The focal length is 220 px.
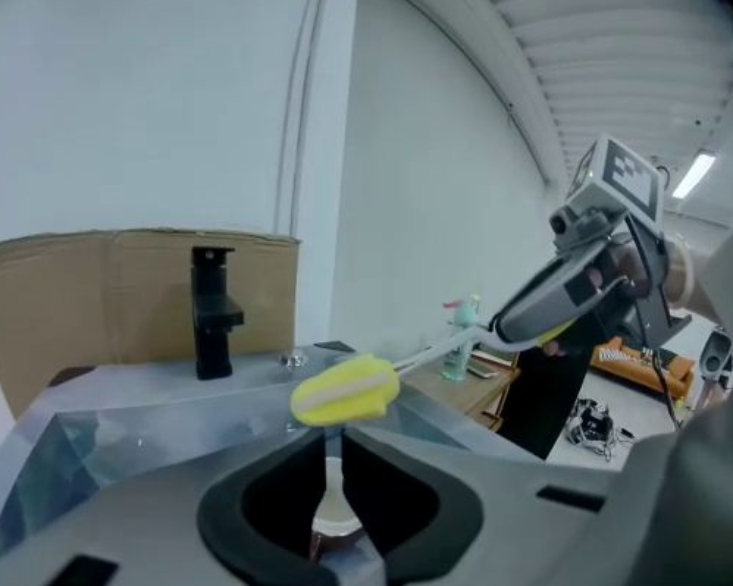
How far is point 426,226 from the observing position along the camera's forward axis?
3.400 ft

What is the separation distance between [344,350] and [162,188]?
435 millimetres

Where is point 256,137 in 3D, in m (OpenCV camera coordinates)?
(-0.195, -0.302, 0.349)

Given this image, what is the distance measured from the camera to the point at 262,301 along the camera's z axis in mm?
366

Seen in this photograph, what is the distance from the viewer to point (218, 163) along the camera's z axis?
31.4cm

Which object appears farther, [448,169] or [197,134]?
[448,169]

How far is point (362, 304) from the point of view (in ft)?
2.75

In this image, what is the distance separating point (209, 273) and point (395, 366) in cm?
23.3

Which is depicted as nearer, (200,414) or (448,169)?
(200,414)

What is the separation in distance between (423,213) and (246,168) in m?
0.83

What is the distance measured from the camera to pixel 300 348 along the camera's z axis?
1.290 feet

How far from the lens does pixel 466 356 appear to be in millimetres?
705

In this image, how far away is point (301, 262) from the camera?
1.371 ft

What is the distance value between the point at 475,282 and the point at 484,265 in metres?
0.18

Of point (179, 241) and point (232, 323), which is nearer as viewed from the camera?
point (232, 323)

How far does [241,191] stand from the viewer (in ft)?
1.14

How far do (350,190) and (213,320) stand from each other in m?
0.70

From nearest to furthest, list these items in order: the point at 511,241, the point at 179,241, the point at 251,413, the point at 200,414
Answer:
the point at 200,414 → the point at 251,413 → the point at 179,241 → the point at 511,241

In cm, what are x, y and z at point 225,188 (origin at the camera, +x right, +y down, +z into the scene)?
(-23.9, -19.2, 33.0)

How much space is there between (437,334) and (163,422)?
1.27 metres

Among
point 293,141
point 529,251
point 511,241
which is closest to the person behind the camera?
point 293,141

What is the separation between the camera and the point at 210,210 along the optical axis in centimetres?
31.9

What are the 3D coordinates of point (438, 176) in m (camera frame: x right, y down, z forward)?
(0.365, -0.581, 1.058)
